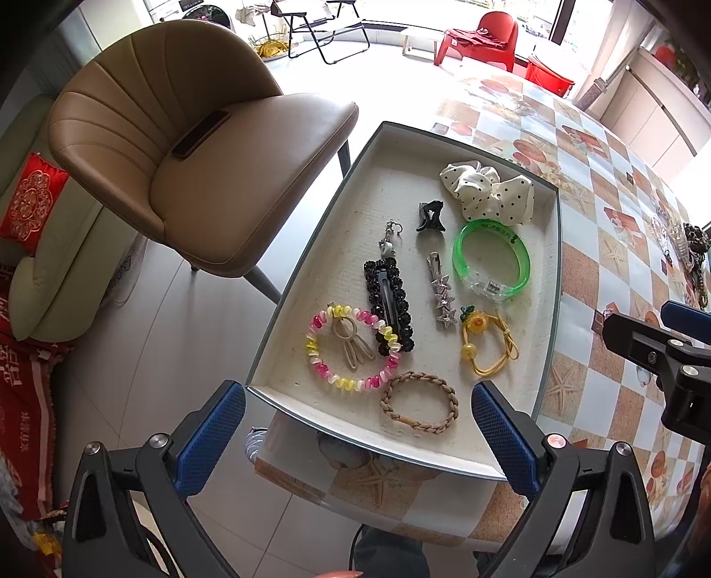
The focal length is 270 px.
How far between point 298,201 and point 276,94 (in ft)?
1.21

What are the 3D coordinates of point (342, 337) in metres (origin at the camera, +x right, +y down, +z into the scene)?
(-0.013, 0.026, 0.212)

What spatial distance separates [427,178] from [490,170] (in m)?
0.07

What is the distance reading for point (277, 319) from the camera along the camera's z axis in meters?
0.19

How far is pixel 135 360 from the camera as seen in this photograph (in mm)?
799

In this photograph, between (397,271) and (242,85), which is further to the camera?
(242,85)

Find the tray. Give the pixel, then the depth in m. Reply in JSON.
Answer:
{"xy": [549, 355], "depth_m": 0.176}

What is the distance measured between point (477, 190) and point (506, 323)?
119 millimetres

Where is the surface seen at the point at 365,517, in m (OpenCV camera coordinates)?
(0.006, 0.176, 0.176)

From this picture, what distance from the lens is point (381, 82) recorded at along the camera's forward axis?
118.4cm

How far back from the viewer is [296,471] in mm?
188

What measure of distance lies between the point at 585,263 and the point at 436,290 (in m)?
0.20

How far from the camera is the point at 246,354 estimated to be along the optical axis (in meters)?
0.80

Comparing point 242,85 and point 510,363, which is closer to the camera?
point 510,363

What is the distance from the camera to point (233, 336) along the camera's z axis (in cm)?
81.4

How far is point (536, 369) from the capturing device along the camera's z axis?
0.19 metres

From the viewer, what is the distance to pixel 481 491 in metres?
0.17

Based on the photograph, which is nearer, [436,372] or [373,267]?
[436,372]
